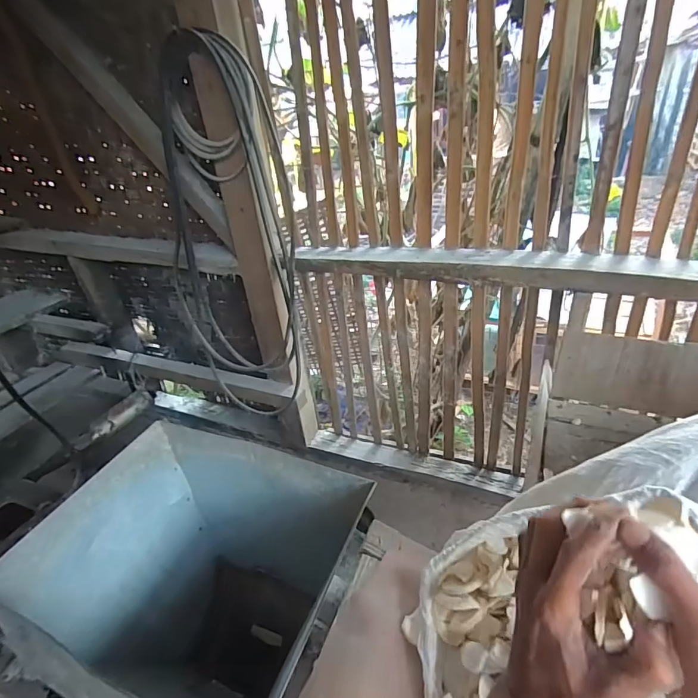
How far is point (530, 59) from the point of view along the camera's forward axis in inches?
29.95

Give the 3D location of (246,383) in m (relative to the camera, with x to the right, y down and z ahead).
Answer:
(-0.295, 0.099, 1.292)

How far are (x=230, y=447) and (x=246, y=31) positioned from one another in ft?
2.783

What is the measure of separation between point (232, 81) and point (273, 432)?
1014 millimetres

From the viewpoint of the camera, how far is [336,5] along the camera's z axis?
32.74 inches

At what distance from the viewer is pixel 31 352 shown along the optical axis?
202.7cm

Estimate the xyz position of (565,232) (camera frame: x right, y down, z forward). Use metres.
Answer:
(0.429, -0.231, 0.888)

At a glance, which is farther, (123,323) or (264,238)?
(123,323)

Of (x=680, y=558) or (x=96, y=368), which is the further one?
(x=96, y=368)

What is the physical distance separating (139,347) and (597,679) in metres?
1.621

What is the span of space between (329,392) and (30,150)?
1166 mm

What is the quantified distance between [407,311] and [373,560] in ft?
2.150

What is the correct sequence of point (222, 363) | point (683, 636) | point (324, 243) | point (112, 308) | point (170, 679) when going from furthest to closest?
point (112, 308), point (222, 363), point (324, 243), point (170, 679), point (683, 636)

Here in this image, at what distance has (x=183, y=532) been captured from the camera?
53.4 centimetres

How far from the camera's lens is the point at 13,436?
6.389 feet

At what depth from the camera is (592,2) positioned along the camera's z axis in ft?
2.288

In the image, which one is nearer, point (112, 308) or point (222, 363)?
point (222, 363)

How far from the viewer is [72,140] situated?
3.906 feet

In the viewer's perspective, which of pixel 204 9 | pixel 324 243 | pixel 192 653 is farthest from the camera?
pixel 324 243

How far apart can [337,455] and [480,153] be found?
0.924 m

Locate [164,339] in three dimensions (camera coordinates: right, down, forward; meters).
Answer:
(-0.631, -0.032, 1.533)

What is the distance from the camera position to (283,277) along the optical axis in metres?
1.025

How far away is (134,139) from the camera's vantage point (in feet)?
3.631
